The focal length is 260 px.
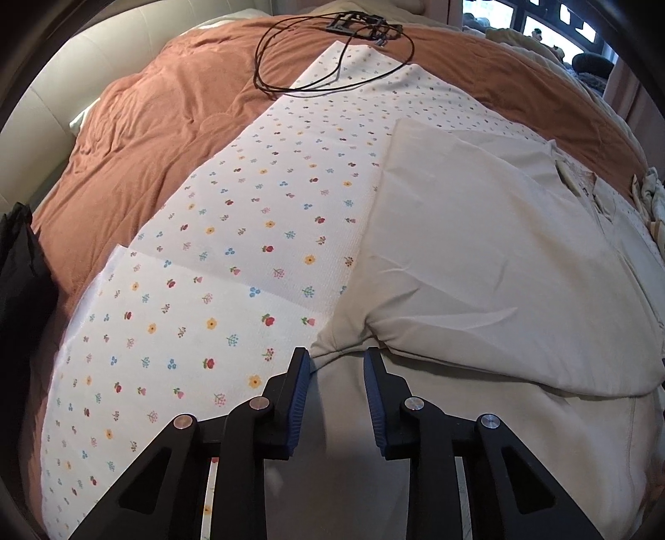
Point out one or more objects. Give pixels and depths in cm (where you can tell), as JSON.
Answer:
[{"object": "black cable coil", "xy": [333, 54]}, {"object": "white floral sheet", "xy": [216, 266], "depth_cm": 16.4}, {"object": "cream headboard", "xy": [62, 92]}, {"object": "large beige garment", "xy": [478, 266], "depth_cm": 16.5}, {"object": "orange duvet", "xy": [137, 137], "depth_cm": 28.5}]

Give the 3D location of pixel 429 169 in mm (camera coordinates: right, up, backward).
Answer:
(93, 117, -218)

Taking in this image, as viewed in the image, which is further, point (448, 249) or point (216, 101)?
point (216, 101)

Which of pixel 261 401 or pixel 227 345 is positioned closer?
pixel 261 401

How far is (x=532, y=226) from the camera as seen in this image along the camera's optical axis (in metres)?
0.192

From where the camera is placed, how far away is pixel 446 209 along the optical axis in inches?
7.60

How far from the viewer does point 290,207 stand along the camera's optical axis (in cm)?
19.4

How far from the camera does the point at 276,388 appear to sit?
0.287 feet

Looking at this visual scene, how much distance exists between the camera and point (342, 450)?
10.7 cm

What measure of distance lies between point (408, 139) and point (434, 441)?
0.940 ft

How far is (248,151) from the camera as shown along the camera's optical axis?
0.242 metres

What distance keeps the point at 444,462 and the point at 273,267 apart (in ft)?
0.477

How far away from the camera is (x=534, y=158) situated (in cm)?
25.0

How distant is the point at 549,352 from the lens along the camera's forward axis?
130 mm

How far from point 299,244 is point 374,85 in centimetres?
36.2

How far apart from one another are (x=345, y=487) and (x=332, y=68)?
0.528 metres

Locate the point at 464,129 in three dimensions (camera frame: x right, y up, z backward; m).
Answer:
(0.196, 0.241, -0.295)

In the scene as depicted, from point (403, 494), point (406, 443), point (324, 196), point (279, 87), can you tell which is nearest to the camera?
point (406, 443)
